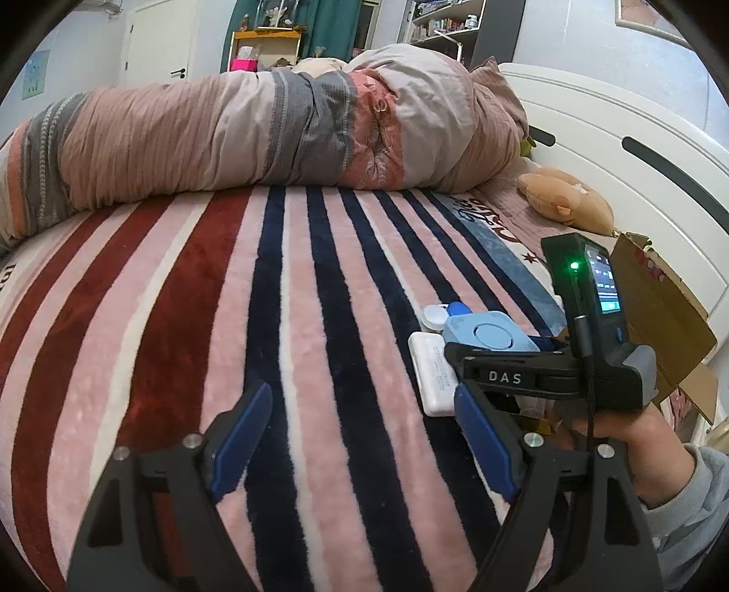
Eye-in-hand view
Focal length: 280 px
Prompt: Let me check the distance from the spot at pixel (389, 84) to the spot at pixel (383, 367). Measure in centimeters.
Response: ~51.0 centimetres

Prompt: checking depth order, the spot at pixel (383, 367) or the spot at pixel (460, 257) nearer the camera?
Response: the spot at pixel (383, 367)

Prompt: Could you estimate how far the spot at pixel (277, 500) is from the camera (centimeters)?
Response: ~13.9 centimetres

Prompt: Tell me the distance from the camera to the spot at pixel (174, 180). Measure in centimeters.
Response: ~36.2 centimetres

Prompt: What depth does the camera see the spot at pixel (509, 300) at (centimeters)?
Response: ~35.2 centimetres

